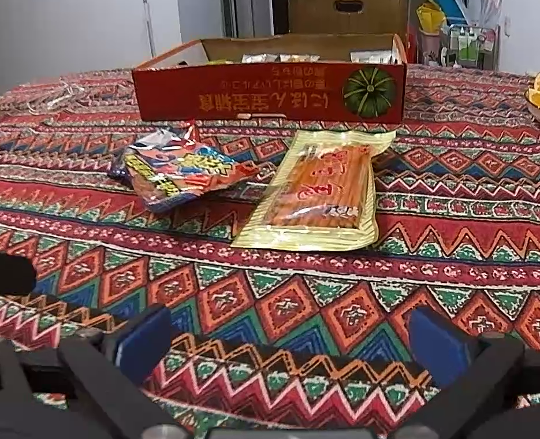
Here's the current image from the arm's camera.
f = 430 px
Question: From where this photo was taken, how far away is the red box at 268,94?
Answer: Somewhere near 47.0 centimeters.

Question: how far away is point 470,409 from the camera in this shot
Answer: Its depth is about 6.0 centimeters.

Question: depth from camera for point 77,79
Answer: Depth: 84.1 centimeters.

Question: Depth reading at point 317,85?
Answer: The depth is 45.1 centimeters.

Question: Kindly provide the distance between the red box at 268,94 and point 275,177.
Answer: I'd say 15.5 centimeters.

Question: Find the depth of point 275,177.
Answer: Somewhere near 35.6 centimeters.

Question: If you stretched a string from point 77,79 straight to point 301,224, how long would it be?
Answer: I'd say 77.6 centimeters.

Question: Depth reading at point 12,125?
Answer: About 60.2 centimeters.

